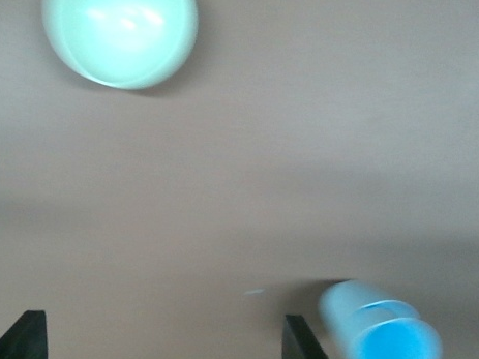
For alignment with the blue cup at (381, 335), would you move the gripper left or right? Right.
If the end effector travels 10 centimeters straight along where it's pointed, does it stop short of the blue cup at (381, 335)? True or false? True
